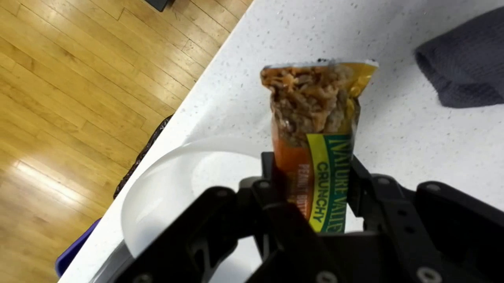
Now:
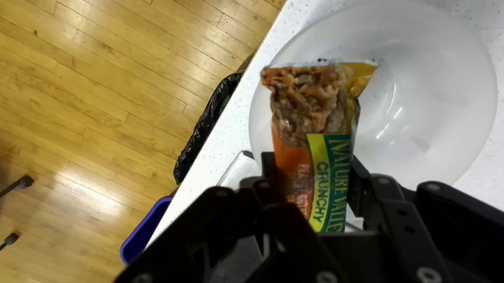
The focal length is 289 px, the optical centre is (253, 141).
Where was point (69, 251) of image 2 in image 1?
[11, 250]
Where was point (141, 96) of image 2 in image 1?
[100, 106]
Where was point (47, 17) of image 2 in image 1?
[9, 17]
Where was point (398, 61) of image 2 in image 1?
hidden
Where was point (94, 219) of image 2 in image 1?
[40, 220]
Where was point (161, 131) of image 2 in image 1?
[118, 142]
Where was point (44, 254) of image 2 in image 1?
out of view
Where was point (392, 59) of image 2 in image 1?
hidden
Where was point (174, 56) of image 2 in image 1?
[137, 72]
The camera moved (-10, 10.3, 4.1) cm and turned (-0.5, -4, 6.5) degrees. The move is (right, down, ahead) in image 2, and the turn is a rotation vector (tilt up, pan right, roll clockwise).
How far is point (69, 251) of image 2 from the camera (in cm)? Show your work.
In image 1: (11, 250)
Lens distortion: small
Corrected for the turn = (11, 250) rotated by (0.5, 4, -6.5) degrees = (57, 266)
Disparity in y = 266 - 251 = 15 px
Pixels from centre = 266 - 141 = 125 px
Depth = (focal length * move down - pixels from centre * move ahead) / disparity = (289 * 10.3 - 125 * 4.1) / 15 = (2976.7 - 512.5) / 15 = 2464.2 / 15 = 164.3 cm
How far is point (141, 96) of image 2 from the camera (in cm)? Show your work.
In image 1: (100, 106)
Lens distortion: small
Corrected for the turn = (100, 106) rotated by (0.5, 4, -6.5) degrees = (122, 121)
Disparity in y = 121 - 96 = 25 px
Pixels from centre = 121 - 141 = -20 px
Depth = (focal length * move down - pixels from centre * move ahead) / disparity = (289 * 10.3 - (-20) * 4.1) / 25 = (2976.7 - (-82)) / 25 = 3058.7 / 25 = 122.3 cm
